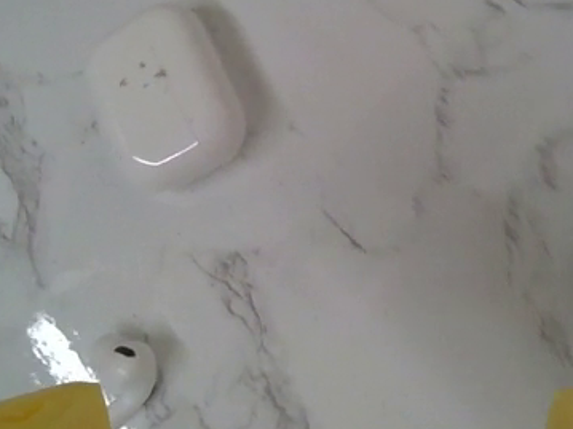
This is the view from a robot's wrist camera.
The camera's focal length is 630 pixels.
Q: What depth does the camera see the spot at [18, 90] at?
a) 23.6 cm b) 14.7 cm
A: a) 23.6 cm
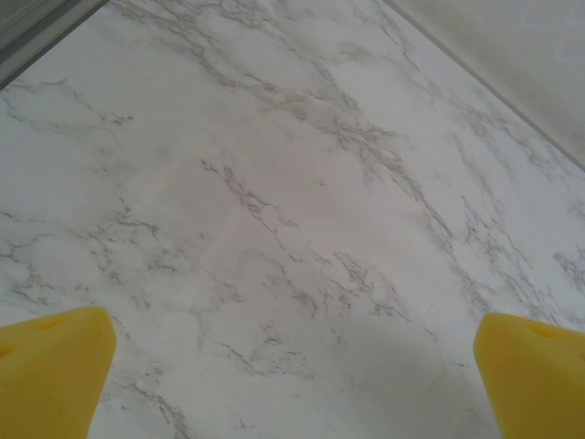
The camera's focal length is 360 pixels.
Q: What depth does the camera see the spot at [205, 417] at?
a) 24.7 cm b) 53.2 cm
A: a) 24.7 cm
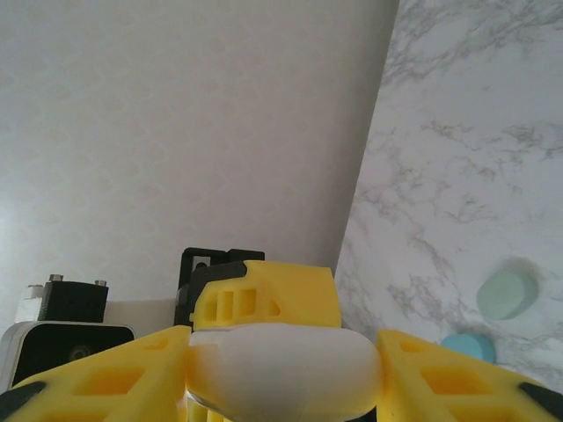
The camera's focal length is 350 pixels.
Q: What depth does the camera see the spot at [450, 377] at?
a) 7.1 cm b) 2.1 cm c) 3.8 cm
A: a) 7.1 cm
